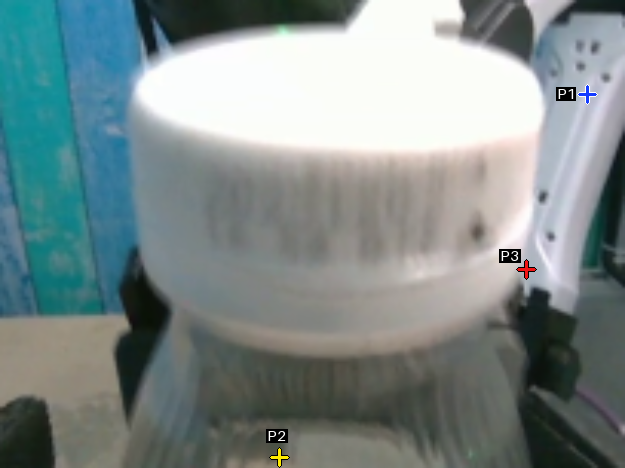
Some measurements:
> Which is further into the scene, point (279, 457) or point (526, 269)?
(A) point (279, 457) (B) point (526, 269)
B
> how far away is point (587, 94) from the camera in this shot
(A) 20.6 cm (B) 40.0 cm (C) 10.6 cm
B
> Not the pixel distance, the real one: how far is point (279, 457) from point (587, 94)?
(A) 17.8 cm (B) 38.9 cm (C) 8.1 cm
B
